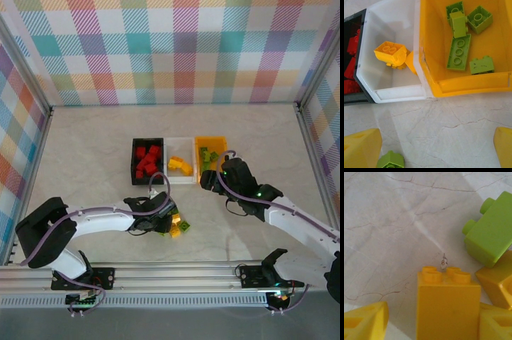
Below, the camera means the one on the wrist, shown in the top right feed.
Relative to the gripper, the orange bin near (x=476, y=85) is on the right.
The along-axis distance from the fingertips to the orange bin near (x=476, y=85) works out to 10.1cm.
